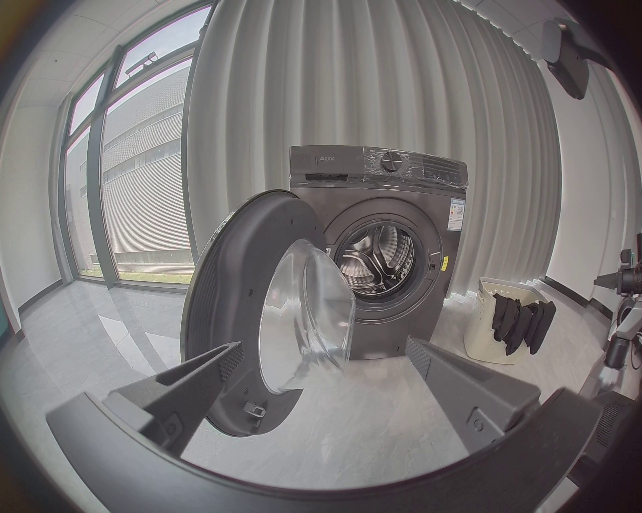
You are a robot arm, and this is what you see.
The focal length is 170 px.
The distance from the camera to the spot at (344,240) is 53.3 centimeters.
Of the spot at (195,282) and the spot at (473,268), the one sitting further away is the spot at (473,268).
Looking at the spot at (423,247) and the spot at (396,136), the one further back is the spot at (396,136).
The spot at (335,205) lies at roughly 49.5 centimeters from the camera.
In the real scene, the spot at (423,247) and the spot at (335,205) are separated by 33.2 centimeters, point to point.
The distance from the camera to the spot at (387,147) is 81.9 centimeters.
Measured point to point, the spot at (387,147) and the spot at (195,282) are 104.1 centimeters apart.
